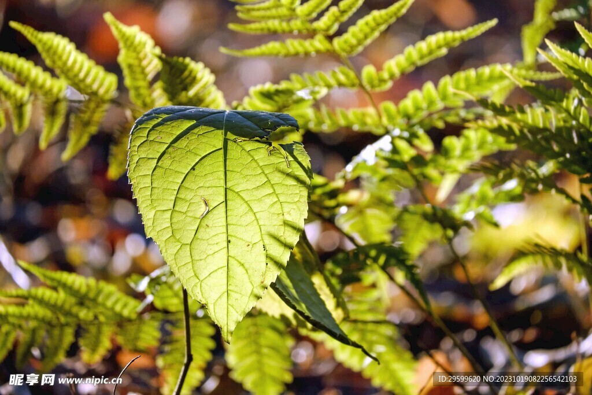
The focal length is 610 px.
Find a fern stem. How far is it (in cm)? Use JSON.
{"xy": [469, 280], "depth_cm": 32.6}
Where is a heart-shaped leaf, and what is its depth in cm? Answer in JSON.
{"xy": [219, 200], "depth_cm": 20.9}
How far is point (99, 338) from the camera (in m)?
0.331
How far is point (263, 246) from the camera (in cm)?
20.6
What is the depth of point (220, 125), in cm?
21.6
